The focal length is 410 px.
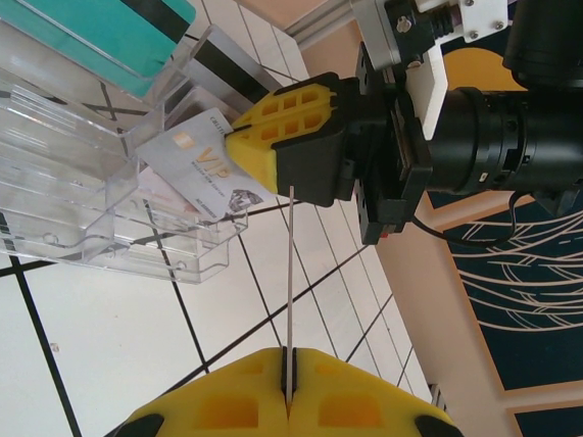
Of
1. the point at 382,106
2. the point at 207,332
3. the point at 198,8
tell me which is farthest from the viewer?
the point at 198,8

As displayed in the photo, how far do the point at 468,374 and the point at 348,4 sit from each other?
717 mm

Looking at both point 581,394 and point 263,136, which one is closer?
point 263,136

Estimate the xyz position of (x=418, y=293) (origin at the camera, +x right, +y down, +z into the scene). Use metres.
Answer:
(0.240, 0.143, 0.769)

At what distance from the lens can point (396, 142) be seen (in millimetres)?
195

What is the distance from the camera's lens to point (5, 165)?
0.703 ft

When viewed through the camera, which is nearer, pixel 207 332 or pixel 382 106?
pixel 382 106

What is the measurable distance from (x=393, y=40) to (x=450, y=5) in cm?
2.3

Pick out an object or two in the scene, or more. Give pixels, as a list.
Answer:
- thin pale card (290, 282)
- clear tray (50, 191)

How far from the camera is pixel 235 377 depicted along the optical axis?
0.08 meters

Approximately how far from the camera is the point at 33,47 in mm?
254

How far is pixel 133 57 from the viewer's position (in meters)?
0.20

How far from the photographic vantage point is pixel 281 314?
0.40m

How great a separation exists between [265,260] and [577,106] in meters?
0.28

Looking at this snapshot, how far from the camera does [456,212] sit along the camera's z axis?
72.9 centimetres

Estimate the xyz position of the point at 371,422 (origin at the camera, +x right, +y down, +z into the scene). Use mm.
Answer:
(14, 36, 70)

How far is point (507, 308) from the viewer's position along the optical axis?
0.71 meters

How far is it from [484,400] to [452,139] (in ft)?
2.33
